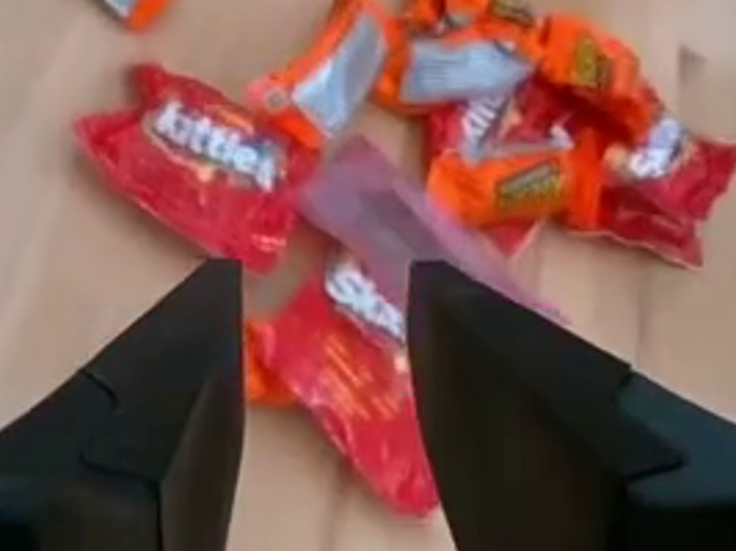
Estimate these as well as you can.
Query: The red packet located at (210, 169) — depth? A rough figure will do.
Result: Roughly 311 mm.
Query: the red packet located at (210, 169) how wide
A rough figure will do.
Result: Around 70 mm, I'd say.
